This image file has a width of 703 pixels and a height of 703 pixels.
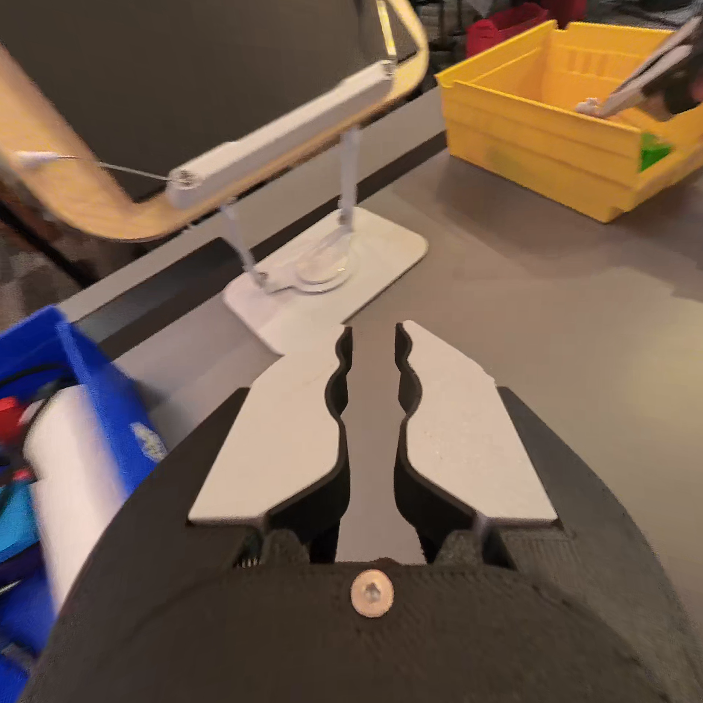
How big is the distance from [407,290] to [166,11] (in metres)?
0.286

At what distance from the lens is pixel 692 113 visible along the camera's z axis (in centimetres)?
38.8

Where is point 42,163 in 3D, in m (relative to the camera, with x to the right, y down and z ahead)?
(-0.193, -0.118, 0.232)

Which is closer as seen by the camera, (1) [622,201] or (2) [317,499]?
(2) [317,499]

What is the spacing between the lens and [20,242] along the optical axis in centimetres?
215.2

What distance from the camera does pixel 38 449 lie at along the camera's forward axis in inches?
10.61

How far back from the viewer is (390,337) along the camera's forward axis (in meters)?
0.348

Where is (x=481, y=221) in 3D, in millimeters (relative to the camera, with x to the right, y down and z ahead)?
(163, -161, 418)

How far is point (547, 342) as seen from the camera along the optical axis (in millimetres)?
302

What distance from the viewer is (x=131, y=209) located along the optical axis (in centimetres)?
24.7

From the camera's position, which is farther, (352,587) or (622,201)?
(622,201)

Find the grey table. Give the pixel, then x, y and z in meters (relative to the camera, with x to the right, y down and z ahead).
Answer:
(586, 388), at (0.193, 0.031, 0.268)

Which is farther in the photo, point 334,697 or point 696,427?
point 696,427

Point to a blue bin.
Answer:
[98, 388]

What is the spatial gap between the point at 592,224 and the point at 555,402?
236 millimetres

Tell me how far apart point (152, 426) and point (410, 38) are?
435 millimetres

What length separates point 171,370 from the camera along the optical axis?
39.4 cm

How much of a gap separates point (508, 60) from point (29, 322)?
2.159 ft

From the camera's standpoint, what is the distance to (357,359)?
1.121 feet
